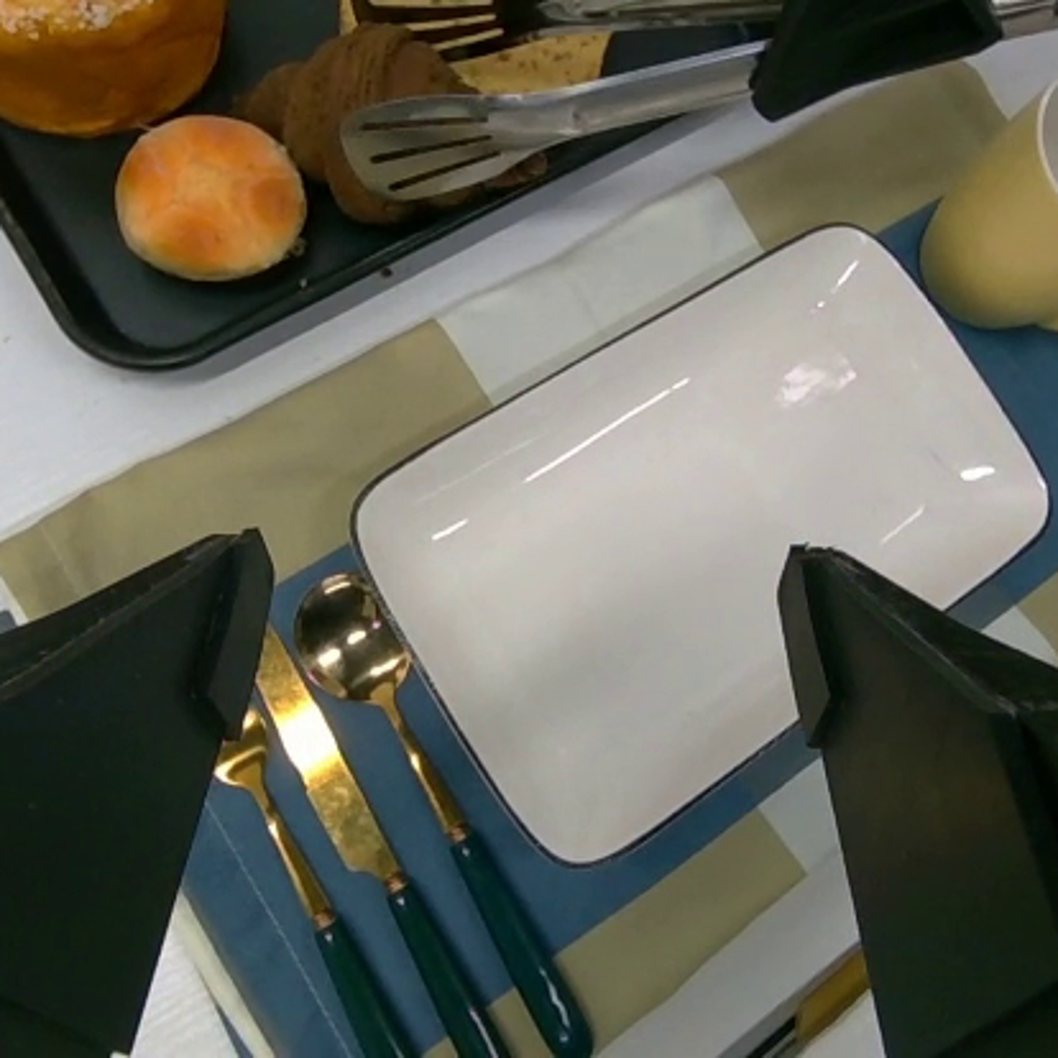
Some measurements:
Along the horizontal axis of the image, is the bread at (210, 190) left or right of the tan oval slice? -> left
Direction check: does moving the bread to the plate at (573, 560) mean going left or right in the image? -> right
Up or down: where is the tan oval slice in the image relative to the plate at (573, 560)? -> up
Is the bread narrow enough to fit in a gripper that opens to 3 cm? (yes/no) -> no
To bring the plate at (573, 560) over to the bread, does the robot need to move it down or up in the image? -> up
